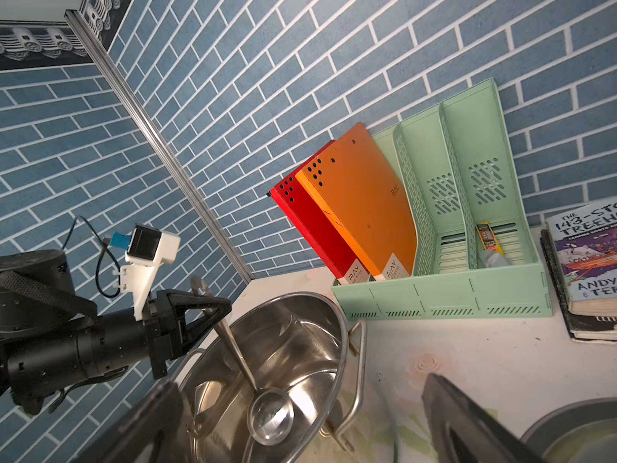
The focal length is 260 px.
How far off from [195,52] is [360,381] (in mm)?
795

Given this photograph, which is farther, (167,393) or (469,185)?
(469,185)

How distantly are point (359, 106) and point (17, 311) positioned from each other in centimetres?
62.4

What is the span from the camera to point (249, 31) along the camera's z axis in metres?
0.60

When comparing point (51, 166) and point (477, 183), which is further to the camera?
point (51, 166)

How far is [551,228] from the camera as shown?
0.46 metres

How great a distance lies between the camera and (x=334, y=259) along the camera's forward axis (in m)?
0.51

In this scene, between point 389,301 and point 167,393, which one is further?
point 389,301

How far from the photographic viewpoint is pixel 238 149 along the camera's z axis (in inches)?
31.06

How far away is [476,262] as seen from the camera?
44.8 cm

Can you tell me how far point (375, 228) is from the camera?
0.48 m

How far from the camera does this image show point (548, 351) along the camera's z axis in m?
0.35

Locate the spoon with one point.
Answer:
(269, 417)

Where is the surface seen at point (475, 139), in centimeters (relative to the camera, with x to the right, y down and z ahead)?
(30.6, -15.8, 50.3)

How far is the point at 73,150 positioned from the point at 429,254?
3.103ft

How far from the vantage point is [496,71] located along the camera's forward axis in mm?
474

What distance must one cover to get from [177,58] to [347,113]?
0.50m

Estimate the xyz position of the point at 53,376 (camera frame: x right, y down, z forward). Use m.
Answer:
(-0.237, 0.125, 0.224)
